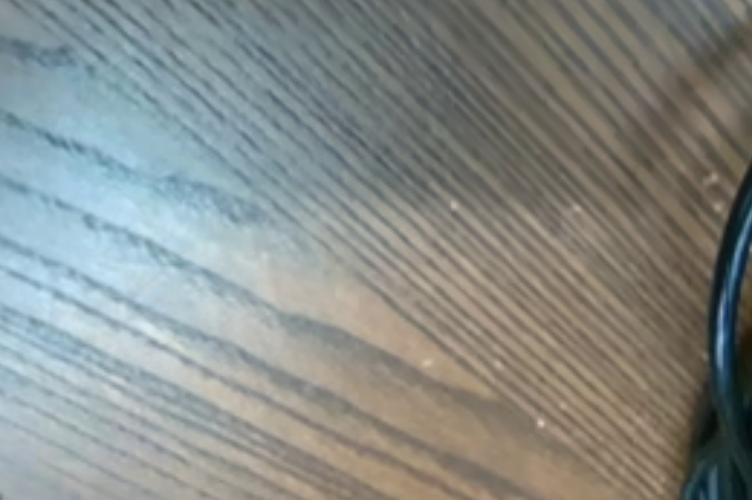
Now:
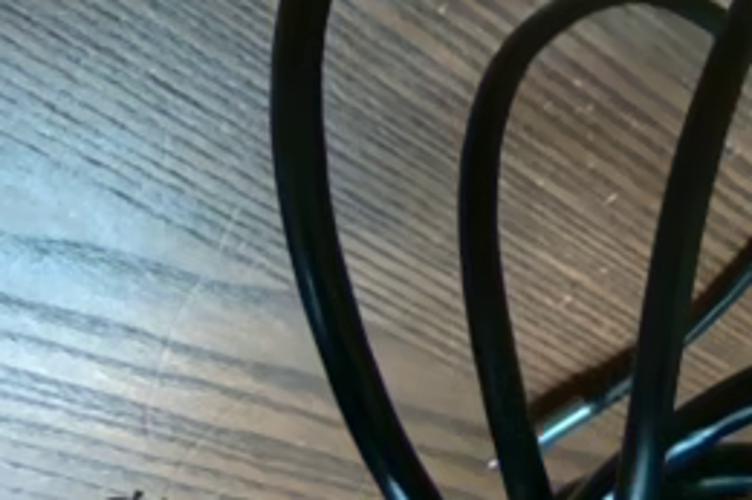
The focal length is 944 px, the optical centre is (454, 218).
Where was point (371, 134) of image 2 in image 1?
[617, 290]
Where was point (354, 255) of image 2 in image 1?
[564, 383]
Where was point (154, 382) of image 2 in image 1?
[351, 451]
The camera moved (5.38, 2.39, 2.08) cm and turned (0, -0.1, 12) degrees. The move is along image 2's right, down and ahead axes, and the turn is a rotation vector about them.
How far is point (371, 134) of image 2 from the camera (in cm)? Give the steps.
In image 1: (617, 290)
Lens distortion: small
Corrected for the turn = (617, 290) rotated by (0, 0.1, -12) degrees = (630, 254)
Disparity in x = 630 - 371 = 259 px
Pixels from centre = 630 - 454 = 176 px
Depth = (focal length * move right - pixels from centre * move ahead) / disparity = (944 * 5.38 - 176 * 2.08) / 259 = (5078.72 - 366.08) / 259 = 4712.64 / 259 = 18.2 cm
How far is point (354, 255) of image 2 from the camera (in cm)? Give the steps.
In image 1: (564, 383)
Lens distortion: small
Corrected for the turn = (564, 383) rotated by (0, 0.1, -12) degrees = (598, 356)
Disparity in x = 598 - 354 = 244 px
Pixels from centre = 598 - 454 = 144 px
Depth = (focal length * move right - pixels from centre * move ahead) / disparity = (944 * 5.38 - 144 * 2.08) / 244 = (5078.72 - 299.52) / 244 = 4779.2 / 244 = 19.6 cm
